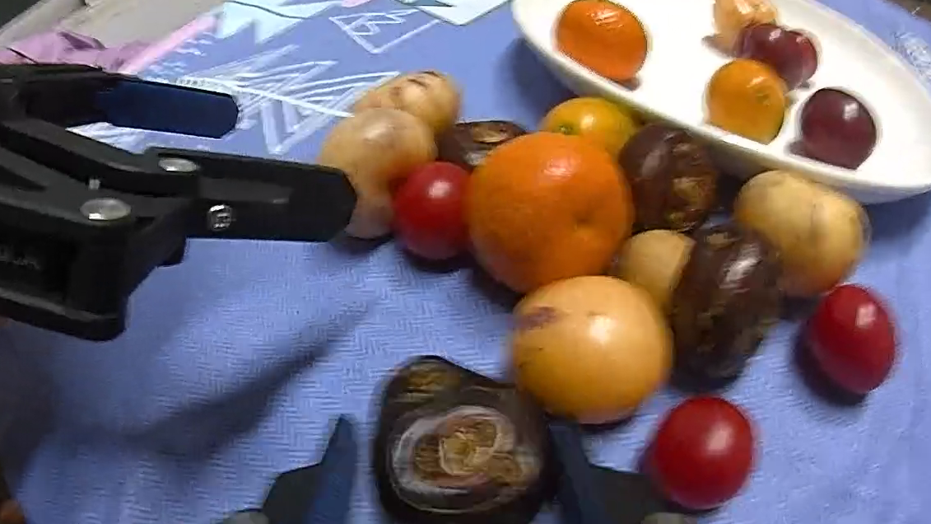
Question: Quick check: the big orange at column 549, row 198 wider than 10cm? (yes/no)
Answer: No.

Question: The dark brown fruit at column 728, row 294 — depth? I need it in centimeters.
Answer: Approx. 10.7cm.

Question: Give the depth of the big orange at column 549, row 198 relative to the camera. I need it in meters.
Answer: Approx. 0.123m.

